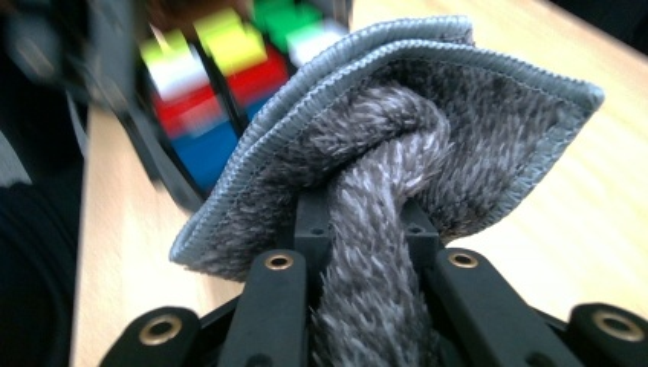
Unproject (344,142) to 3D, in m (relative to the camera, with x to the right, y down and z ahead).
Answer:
(0.005, -0.010, 0.081)

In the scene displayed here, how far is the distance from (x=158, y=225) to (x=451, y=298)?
184 mm

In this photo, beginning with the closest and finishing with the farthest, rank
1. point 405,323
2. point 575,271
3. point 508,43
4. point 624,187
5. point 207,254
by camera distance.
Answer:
point 405,323
point 207,254
point 575,271
point 624,187
point 508,43

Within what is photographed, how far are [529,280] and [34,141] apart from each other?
0.478 metres

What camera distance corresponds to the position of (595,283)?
0.201 metres

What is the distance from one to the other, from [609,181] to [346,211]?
0.285 metres

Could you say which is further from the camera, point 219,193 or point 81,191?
point 81,191

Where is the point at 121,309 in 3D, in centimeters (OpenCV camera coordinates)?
(-10.2, 6.4, 16.6)

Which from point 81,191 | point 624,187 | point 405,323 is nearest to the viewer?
point 405,323

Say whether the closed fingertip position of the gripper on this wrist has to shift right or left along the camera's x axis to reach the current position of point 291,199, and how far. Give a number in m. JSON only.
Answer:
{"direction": "left", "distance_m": 0.018}

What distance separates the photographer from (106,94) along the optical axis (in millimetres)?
99

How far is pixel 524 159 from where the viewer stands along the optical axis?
0.081m

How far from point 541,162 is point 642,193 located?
10.26 inches

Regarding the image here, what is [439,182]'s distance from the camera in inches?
3.49

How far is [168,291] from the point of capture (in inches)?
6.87

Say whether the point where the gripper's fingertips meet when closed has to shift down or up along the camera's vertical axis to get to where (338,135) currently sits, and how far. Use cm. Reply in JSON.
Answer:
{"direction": "up", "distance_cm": 1.8}

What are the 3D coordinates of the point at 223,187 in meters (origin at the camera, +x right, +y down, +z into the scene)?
(-0.025, 0.001, 0.084)

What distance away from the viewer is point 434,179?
0.088 metres

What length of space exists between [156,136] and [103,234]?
0.125m

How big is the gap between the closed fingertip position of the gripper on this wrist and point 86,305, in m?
0.149

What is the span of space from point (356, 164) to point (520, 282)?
0.170 metres

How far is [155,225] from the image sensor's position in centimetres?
19.8

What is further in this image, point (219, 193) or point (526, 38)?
point (526, 38)

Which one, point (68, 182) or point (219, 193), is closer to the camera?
point (219, 193)

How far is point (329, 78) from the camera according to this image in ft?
0.247

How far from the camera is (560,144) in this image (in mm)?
77

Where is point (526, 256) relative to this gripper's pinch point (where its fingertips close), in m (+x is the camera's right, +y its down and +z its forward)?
(0.119, 0.040, 0.096)
